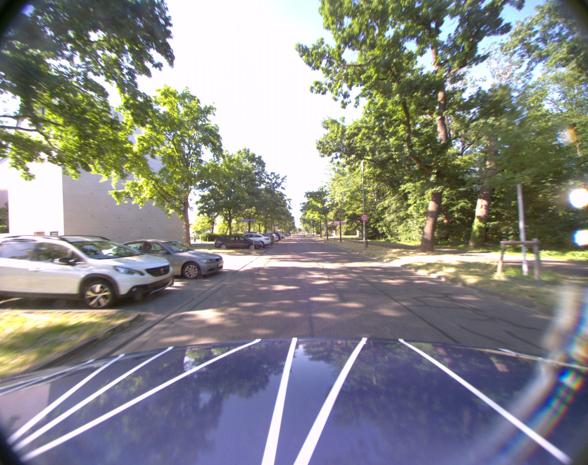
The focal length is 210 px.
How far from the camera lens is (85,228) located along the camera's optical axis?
2037cm

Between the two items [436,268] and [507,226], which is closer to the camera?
[436,268]

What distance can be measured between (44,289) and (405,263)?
39.1 feet

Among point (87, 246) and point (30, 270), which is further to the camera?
point (87, 246)

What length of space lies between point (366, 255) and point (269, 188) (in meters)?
27.2

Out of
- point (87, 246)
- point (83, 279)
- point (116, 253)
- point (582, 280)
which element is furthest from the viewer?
point (582, 280)

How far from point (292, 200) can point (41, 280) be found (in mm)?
46340

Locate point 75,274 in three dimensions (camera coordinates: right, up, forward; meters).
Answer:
(-4.56, -0.82, 4.30)

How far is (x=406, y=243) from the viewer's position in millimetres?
23005

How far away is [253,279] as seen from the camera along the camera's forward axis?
308 inches

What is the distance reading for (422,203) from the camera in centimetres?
1721

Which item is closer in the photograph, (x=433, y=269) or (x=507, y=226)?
(x=433, y=269)

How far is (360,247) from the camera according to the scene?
19575 mm

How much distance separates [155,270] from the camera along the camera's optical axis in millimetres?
5091

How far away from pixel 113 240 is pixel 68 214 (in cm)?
462

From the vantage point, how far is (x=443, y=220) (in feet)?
58.9

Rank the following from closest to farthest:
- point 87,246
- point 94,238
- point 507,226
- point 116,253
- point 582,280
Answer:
point 87,246
point 116,253
point 582,280
point 507,226
point 94,238

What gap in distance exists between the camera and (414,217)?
2178 cm

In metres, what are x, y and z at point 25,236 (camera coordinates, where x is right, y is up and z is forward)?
(-25.76, -0.14, 19.72)

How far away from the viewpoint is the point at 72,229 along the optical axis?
19328 millimetres

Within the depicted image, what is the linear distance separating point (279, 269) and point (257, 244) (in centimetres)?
1010

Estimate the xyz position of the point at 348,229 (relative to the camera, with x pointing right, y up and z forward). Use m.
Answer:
(17.55, 1.74, 68.45)

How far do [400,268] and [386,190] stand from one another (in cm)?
1693
